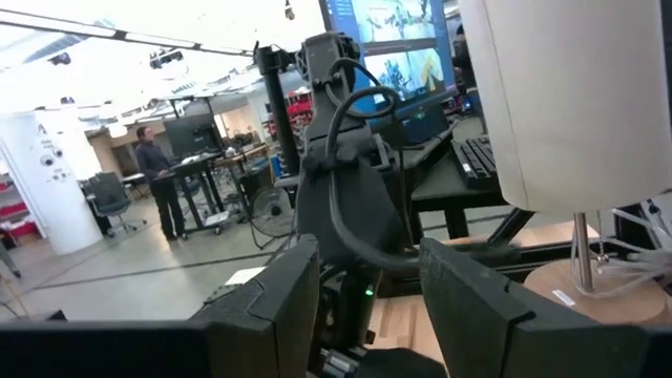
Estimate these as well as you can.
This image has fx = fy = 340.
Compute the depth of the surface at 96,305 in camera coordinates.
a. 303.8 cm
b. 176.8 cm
a
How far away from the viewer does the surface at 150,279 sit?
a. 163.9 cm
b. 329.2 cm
b
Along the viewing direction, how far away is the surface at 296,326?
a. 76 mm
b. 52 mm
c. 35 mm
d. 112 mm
a
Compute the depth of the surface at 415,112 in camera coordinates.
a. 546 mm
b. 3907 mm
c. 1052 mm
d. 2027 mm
c
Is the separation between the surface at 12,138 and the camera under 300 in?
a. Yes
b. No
a
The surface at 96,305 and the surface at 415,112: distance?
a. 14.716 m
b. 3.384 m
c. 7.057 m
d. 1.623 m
b
